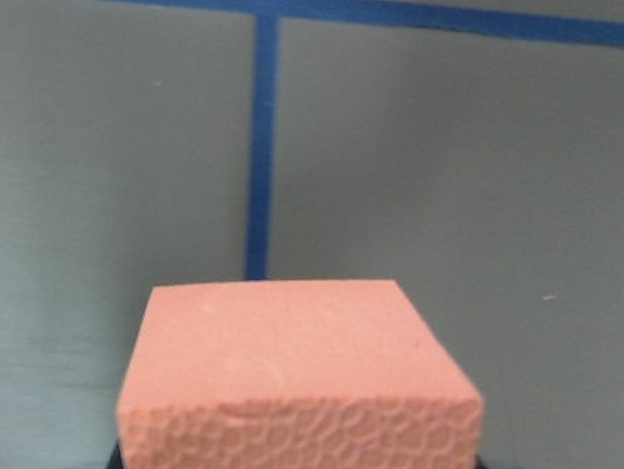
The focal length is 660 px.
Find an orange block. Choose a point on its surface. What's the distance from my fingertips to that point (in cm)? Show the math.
Where the fingertips would meet: at (285, 430), depth ≈ 15.9 cm
Orange block: at (300, 423), depth ≈ 12.0 cm
Forward = object depth - fingertip depth = 12.0 - 15.9 = -3.9 cm
Right of the fingertips ≈ 0.0 cm
Down from the fingertips ≈ -1.1 cm
Total distance = √(forward² + right² + down²) = √((-3.9)² + 0.0² + (-1.1)²) = 4.1 cm
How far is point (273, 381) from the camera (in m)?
0.123
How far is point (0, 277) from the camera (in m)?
0.279
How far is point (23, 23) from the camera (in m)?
0.258
